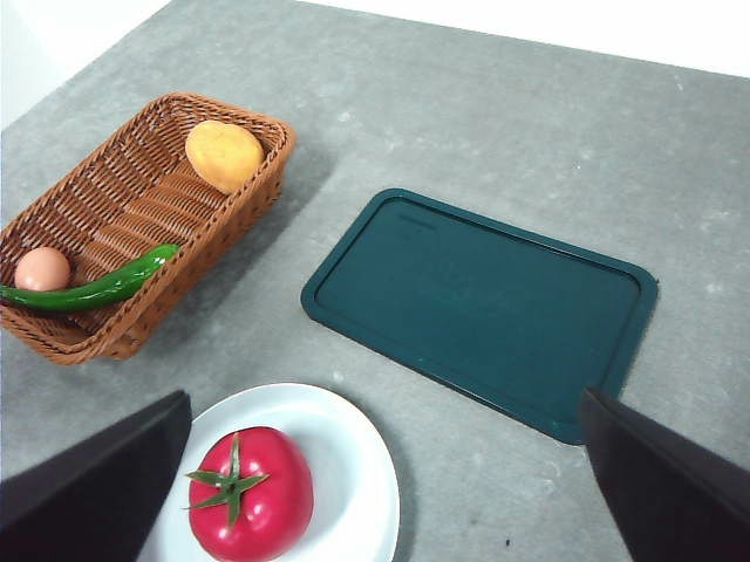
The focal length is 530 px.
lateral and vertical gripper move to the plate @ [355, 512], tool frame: left: 20 mm, down: 207 mm
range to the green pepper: 472 mm
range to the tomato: 322 mm
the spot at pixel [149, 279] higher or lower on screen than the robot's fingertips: higher
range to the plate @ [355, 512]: 361 mm
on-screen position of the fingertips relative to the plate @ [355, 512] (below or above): above
